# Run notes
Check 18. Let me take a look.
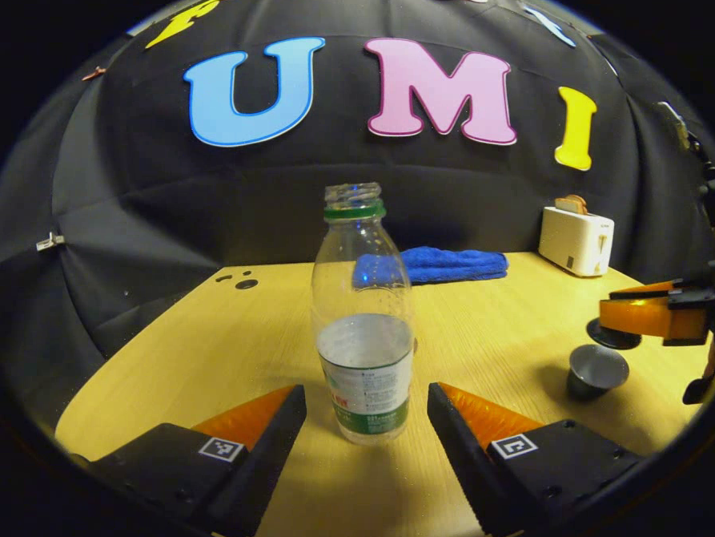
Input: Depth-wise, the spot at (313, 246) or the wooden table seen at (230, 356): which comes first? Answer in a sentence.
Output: The wooden table seen at (230, 356) is the nearer one.
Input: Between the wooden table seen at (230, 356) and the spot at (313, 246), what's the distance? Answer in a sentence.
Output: I'd say 366 millimeters.
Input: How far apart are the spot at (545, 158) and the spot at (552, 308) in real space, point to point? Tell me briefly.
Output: 455 millimeters
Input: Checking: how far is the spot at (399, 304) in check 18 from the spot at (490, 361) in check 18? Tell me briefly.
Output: Roughly 226 millimeters in a straight line.
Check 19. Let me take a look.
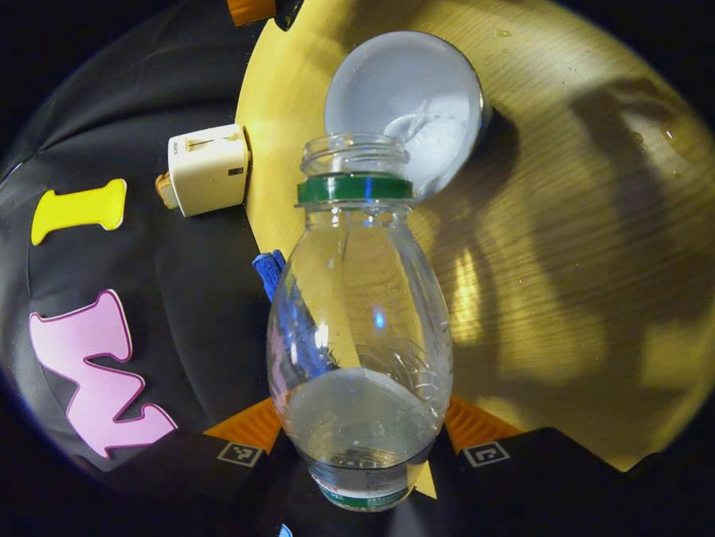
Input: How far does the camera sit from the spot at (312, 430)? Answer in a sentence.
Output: Its depth is about 72 millimeters.
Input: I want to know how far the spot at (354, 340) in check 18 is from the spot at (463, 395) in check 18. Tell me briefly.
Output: About 78 millimeters.
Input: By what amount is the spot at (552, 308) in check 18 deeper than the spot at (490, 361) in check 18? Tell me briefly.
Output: 89 millimeters farther.
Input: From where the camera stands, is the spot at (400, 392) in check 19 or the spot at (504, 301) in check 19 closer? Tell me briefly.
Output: The spot at (400, 392) in check 19.
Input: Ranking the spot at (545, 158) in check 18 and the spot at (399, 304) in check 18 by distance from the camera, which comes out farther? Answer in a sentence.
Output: The spot at (545, 158) in check 18 is the more distant one.
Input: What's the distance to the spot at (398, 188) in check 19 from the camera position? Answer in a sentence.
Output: The camera is 75 millimeters from the spot at (398, 188) in check 19.
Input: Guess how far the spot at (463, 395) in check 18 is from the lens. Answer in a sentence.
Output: The spot at (463, 395) in check 18 sits about 125 millimeters away.
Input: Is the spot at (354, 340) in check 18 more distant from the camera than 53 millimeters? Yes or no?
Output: yes
